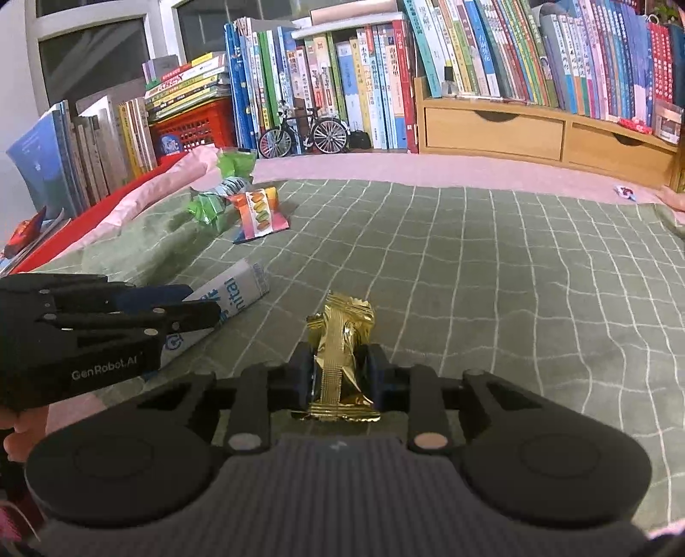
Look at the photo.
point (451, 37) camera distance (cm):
40
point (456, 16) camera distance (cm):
37
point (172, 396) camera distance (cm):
7
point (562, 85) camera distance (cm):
35
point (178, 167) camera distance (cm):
53
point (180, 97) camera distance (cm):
54
